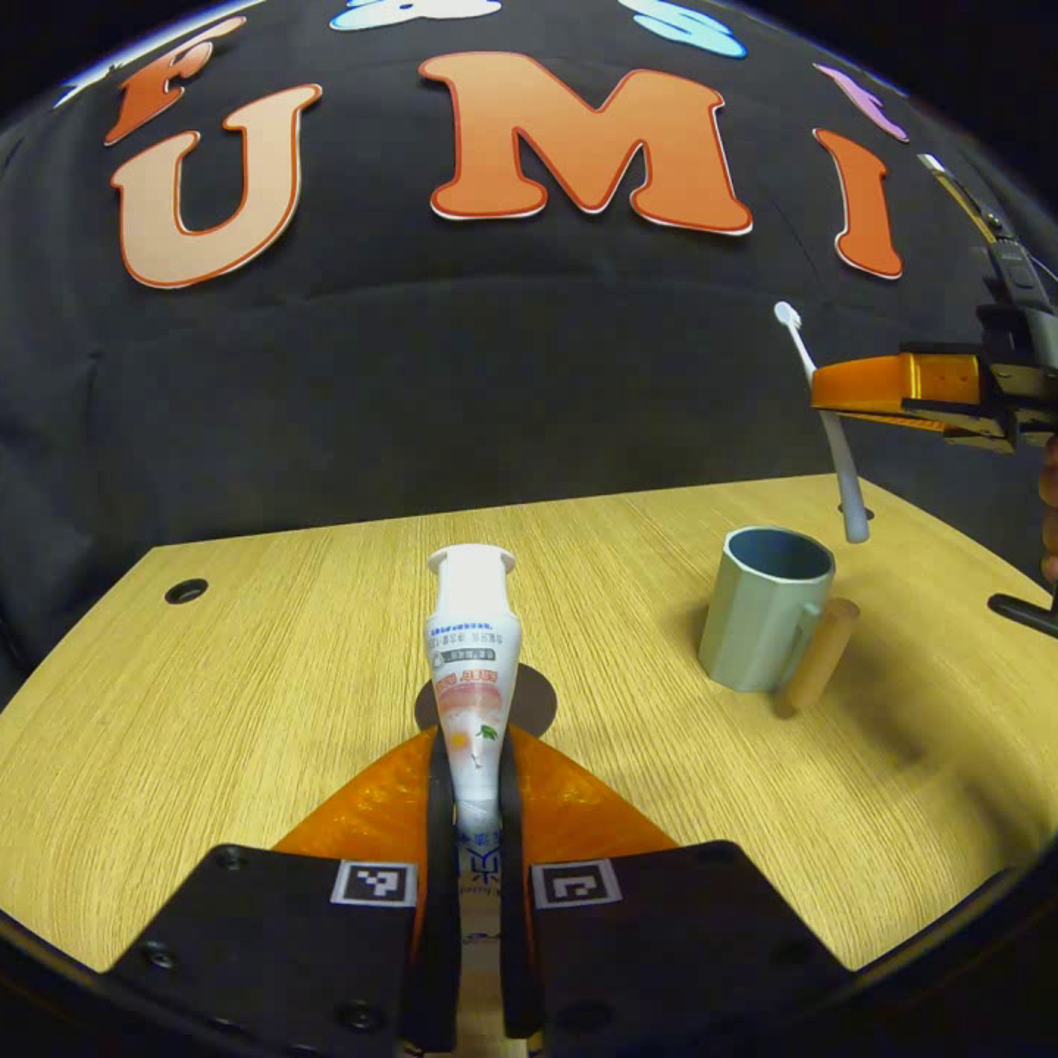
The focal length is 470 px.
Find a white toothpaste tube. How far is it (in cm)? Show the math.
Pixel: (470, 634)
Edge pixels: (435, 692), (511, 696)
Size in pixels = √((511 − 435)² + (696 − 692)²) = 76 px
Real size ≈ 2.3 cm
Distance = focal length × real size ÷ size in pixels = 470 × 2.3 ÷ 76 = 14.2 cm
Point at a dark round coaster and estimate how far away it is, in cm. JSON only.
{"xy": [529, 714], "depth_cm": 29.9}
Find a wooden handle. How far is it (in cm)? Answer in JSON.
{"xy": [836, 614], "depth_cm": 20.3}
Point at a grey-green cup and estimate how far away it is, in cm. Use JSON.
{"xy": [778, 563], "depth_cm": 29.1}
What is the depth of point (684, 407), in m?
0.560
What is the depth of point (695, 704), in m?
0.285
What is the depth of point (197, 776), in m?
0.249
